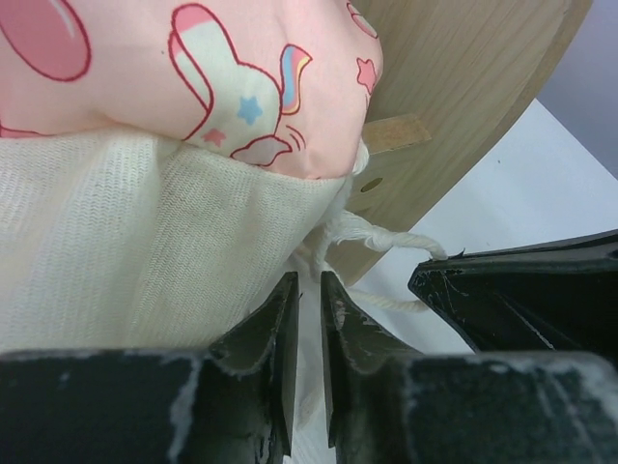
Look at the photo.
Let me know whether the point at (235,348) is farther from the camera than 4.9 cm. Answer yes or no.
yes
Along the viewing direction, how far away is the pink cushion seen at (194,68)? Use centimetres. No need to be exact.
6 cm
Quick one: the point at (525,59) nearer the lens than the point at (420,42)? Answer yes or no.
yes
